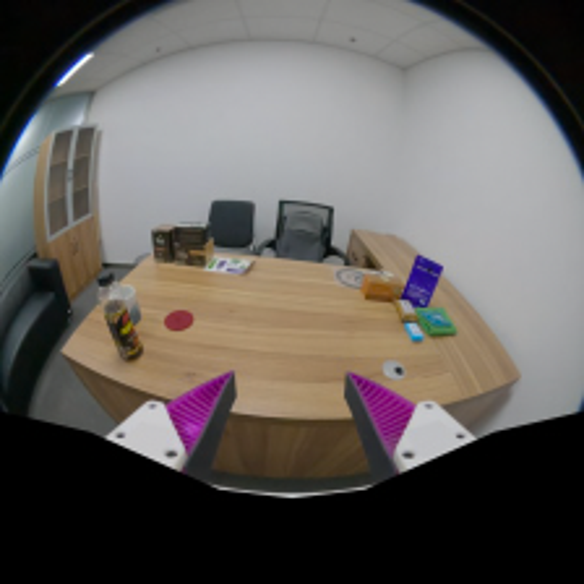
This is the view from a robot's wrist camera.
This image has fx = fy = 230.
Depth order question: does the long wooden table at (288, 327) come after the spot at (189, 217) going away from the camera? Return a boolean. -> false
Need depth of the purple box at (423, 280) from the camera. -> around 0.78m
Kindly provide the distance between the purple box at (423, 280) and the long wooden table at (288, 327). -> around 0.56m
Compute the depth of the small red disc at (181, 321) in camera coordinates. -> around 0.59m
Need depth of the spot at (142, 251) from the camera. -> around 2.08m
